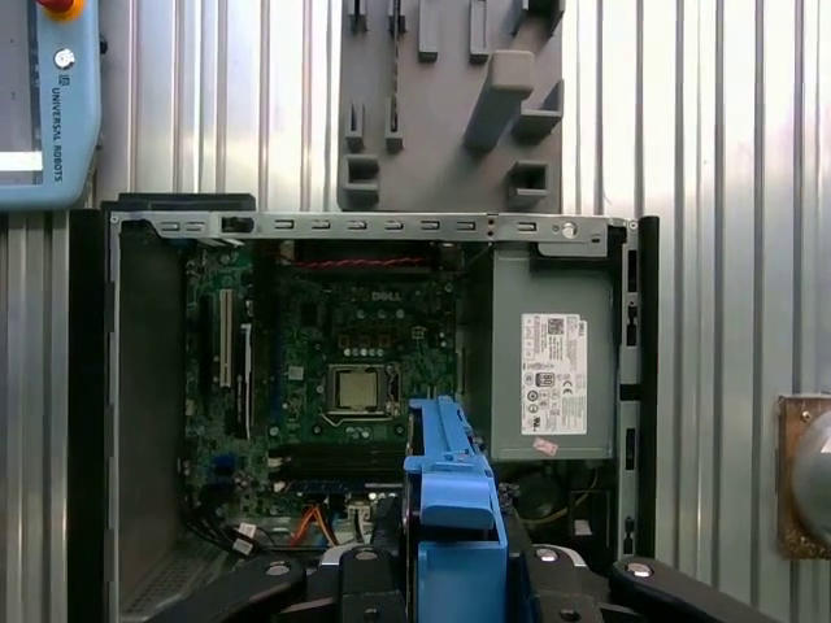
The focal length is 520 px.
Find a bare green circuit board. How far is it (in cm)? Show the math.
Position in the image: (309, 357)
Edge pixels: (186, 380), (456, 384)
Size in the image = sqrt((456 - 186)^2 + (384 - 380)^2) = 270 px
Actual size: about 24.3 cm
Depth = focal length * actual size / size in the image = 520 * 24.3 / 270 = 46.8 cm
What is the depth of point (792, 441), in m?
0.486
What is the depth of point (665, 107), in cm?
49.1
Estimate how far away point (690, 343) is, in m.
0.492
